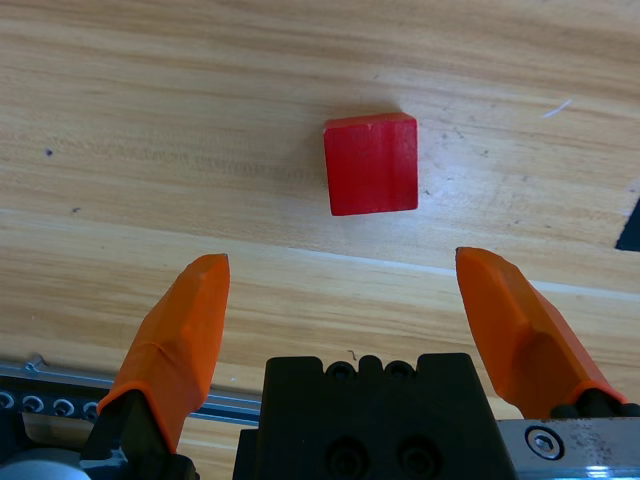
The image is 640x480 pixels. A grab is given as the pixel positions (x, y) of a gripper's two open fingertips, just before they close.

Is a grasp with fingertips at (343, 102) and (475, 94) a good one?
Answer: No

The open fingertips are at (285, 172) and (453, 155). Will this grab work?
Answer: Yes

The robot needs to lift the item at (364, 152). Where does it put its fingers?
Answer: [[306, 165], [430, 152]]

